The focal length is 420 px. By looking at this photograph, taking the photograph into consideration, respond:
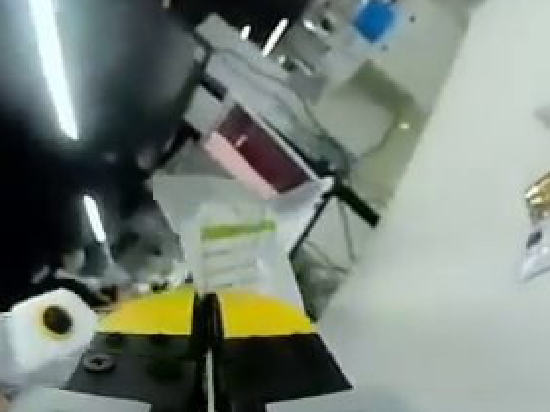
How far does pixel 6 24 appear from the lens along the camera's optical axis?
2077mm

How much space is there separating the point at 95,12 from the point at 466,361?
31.90 inches

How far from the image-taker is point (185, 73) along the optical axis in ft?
2.147

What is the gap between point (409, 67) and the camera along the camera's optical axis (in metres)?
2.755

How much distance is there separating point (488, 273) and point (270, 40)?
524.3cm

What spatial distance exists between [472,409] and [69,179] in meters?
4.244

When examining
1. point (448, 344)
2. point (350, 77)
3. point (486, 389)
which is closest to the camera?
point (486, 389)

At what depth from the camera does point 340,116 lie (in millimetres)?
3687

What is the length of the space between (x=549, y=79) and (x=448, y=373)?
1.436 feet

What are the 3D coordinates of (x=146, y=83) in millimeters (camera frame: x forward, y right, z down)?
(765, -253, -239)

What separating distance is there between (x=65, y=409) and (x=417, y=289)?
52.3cm

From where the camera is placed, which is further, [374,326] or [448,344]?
[374,326]

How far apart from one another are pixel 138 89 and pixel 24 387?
0.707 m

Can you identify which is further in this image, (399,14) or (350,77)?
(350,77)

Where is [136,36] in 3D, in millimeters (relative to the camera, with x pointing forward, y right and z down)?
(656, -242, -295)

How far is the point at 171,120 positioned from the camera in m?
0.840

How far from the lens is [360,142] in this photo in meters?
3.754

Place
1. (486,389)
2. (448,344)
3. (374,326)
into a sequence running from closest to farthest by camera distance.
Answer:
1. (486,389)
2. (448,344)
3. (374,326)

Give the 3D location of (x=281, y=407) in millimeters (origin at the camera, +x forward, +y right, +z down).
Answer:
(72, 3, 38)

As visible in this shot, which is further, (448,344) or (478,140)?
(478,140)

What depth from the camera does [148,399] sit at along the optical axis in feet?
0.233

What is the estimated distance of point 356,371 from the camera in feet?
1.661

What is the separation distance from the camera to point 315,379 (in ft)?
0.268
